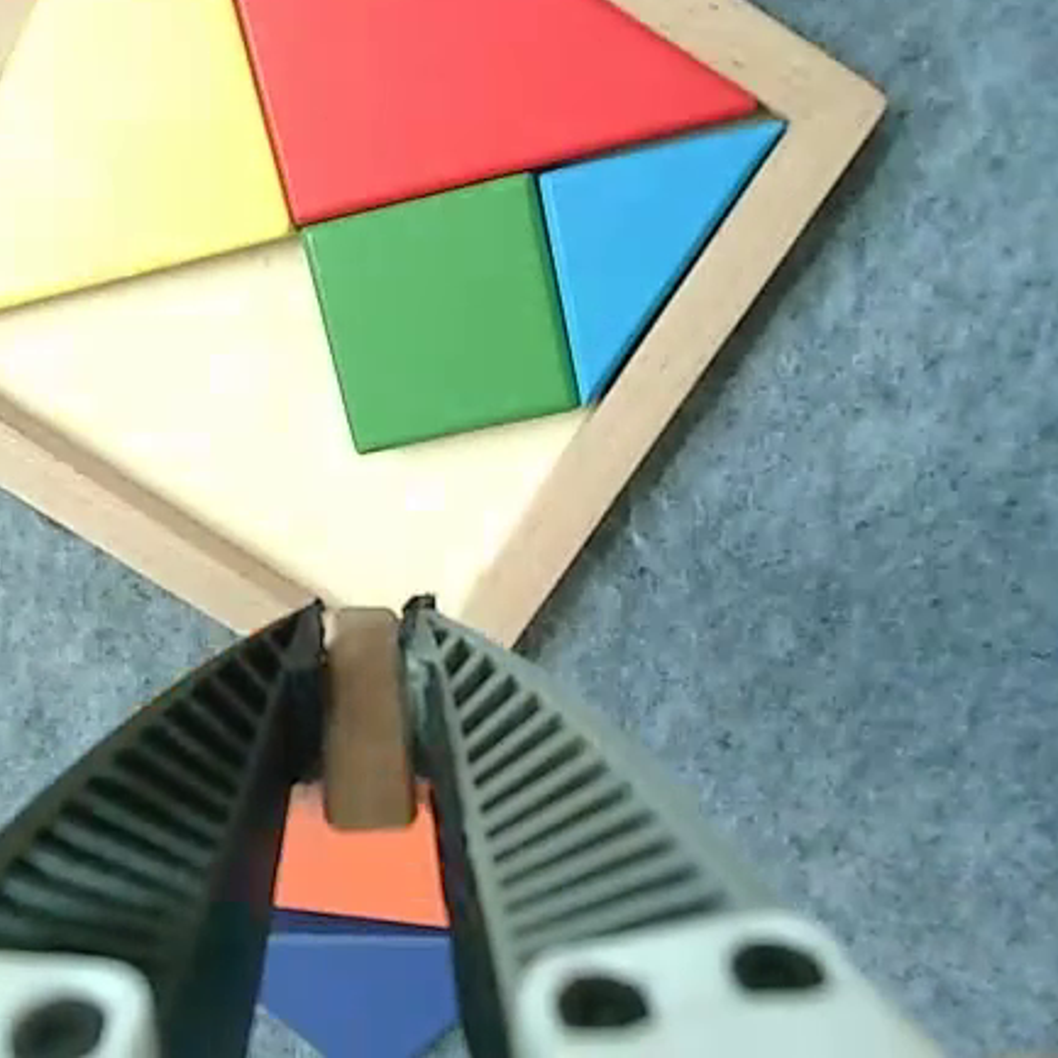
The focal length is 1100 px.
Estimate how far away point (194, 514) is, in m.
0.183
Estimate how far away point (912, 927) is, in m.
0.189
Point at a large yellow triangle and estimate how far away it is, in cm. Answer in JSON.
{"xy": [123, 118], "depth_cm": 16.4}
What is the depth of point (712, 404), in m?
0.171
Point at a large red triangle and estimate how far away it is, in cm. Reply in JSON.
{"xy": [445, 30], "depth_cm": 15.4}
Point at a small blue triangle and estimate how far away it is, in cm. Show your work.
Location: (641, 216)
Edge pixels: (553, 171), (688, 268)
Apparent size = sqrt((688 - 553)^2 + (268 - 171)^2) = 166 px
Physical size ≈ 2.4 cm
Depth = focal length * physical size / apparent size = 1100 * 2.4 / 166 = 15.9 cm
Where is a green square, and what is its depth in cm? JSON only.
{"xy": [445, 313], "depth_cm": 16.3}
